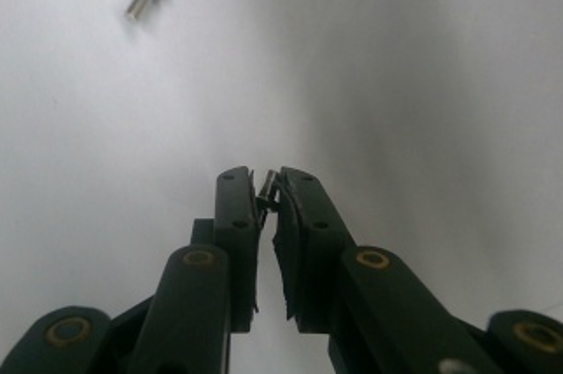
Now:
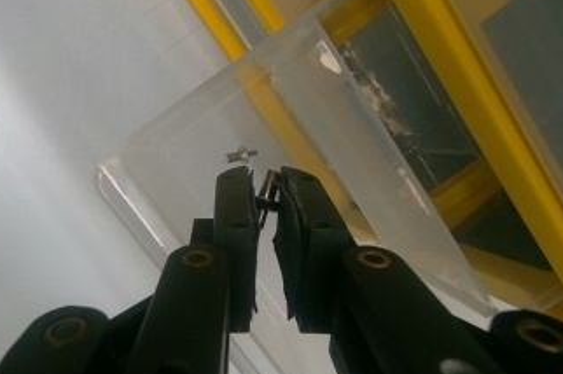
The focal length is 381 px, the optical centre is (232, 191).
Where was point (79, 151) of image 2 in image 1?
[339, 121]
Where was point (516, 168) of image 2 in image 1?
moved
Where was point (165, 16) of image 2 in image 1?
out of view
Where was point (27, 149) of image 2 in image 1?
[228, 94]
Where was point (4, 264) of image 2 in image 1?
hidden
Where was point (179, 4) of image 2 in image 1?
out of view
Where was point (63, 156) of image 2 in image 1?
[303, 126]
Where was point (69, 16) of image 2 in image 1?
out of view
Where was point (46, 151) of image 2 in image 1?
[268, 106]
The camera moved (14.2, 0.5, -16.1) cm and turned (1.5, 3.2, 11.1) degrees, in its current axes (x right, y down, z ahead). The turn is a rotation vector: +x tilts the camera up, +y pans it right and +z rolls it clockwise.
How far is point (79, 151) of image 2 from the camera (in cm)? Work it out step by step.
Match in image 1: (339, 121)
Lens distortion: small
Without the rotation = (339, 121) rotated by (-1.5, -3.2, -11.1) degrees = (302, 115)
Disparity in x = 302 - 79 = 223 px
Pixels from centre = 302 - 232 = 70 px
Depth = (focal length * move right - pixels from centre * move ahead) / disparity = (381 * 14.2 - 70 * (-16.1)) / 223 = (5410.2 - (-1127)) / 223 = 6537.2 / 223 = 29.3 cm
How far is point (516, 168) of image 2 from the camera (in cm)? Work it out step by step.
Match in image 1: it moved, so can't triangulate
Estimated depth ~ 10.1 cm
